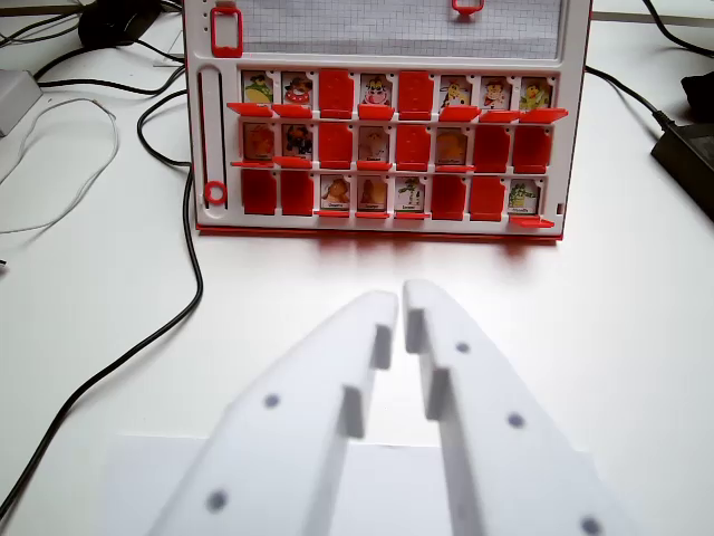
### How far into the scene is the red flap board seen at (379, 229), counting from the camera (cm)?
32.8

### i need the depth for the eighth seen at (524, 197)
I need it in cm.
32.4

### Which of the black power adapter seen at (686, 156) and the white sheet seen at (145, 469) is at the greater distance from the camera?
black power adapter

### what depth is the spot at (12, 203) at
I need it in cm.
35.6

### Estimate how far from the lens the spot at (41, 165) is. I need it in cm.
38.8

